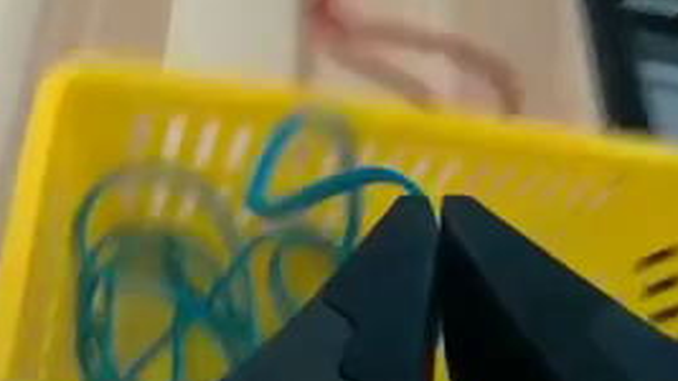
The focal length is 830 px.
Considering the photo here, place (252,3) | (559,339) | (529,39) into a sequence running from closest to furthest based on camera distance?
(559,339) → (252,3) → (529,39)

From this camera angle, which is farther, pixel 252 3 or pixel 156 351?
pixel 252 3

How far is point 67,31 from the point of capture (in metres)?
0.226

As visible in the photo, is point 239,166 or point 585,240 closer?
point 239,166

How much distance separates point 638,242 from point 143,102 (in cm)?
12.4

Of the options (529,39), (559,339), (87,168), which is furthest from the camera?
(529,39)

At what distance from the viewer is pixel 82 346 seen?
18.8cm

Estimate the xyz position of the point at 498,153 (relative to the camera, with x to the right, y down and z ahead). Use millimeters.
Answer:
(36, -9, 184)

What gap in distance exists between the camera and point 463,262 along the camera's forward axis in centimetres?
8.9

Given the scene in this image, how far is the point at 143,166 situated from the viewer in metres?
0.182

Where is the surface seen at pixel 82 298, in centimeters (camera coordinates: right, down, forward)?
(-5.7, 2.4, 19.0)

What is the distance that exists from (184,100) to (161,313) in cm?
5.9

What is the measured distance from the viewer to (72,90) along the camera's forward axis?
0.517ft

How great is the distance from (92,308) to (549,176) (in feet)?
0.361

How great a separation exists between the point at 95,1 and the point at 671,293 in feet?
0.565

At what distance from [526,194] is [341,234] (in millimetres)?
47

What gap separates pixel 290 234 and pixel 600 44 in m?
0.139

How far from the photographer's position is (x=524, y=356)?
7.2cm

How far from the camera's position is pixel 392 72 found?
0.821 ft

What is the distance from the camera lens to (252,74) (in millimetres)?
237

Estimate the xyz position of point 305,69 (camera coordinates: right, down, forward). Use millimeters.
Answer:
(-10, -36, 242)

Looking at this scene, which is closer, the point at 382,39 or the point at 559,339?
the point at 559,339

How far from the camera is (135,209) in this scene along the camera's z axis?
0.197m
